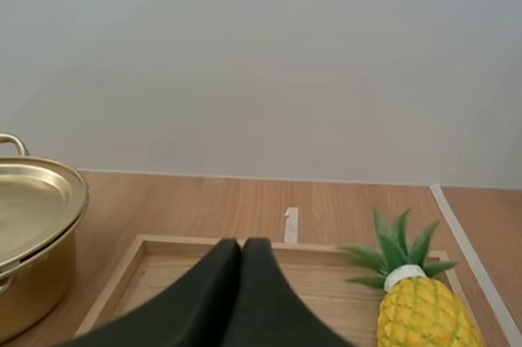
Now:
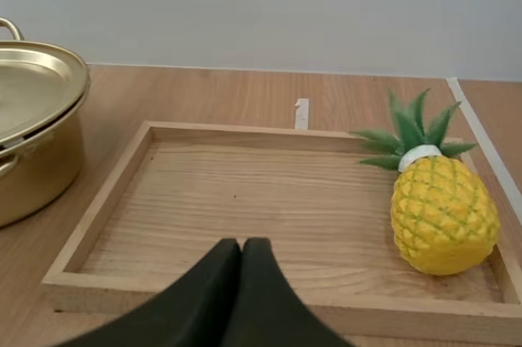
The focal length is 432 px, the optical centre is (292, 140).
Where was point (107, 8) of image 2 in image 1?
[109, 120]
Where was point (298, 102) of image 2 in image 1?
[288, 212]
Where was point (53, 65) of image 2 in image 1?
[54, 181]
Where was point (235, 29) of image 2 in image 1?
[229, 140]
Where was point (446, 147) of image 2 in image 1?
[429, 265]
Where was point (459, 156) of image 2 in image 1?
[443, 274]
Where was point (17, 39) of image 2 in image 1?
[22, 154]
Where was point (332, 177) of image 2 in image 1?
[321, 294]
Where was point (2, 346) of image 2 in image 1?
out of view
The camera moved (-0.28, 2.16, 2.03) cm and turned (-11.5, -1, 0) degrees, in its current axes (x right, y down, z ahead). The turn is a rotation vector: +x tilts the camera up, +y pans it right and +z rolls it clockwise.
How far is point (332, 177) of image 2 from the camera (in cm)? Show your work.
Match in image 1: (321, 294)
Lens distortion: small
Without the rotation = (321, 294) rotated by (11.5, 1, 0) degrees = (327, 202)
Shift in y = 202 - 177 = 25 px
Pixels from centre = 202 - 140 = 62 px
Depth = (focal length · move down - pixels from centre · move ahead) / shift = (432 · 2.16 - 62 · 2.03) / 25 = (933.12 - 125.86) / 25 = 807.26 / 25 = 32.3 cm
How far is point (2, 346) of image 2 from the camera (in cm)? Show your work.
Match in image 1: out of view, so can't triangulate
Depth ≈ 22.4 cm
